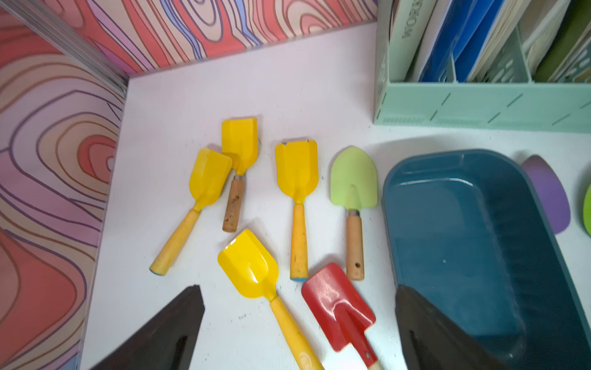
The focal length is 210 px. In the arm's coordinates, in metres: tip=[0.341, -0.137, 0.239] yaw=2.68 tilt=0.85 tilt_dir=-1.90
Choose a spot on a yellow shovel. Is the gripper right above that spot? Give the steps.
Yellow shovel: at (249, 266)
Going straight down, the gripper lands at: (318, 278)
Offset right in the image: about -0.099 m
Offset up in the image: about 0.015 m
Image right, in the arm's axes = (cos(yaw), sin(yaw)) = (cos(2.68), sin(2.68)) = (-0.895, 0.445)
Image up, in the arm's axes = (-sin(yaw), cos(yaw)) = (-0.445, -0.895)
Move = offset right * image right + offset up * image up = -0.099 * (-0.895, 0.445) + 0.015 * (-0.445, -0.895) = (0.082, -0.057) m
Goal = tip + move = (0.341, -0.137) + (0.082, -0.057) = (0.423, -0.194) m
Distance to move = sqrt(0.082^2 + (-0.057)^2) = 0.100 m
Lined up (within 0.02 m)? 0.100 >= 0.02, so no
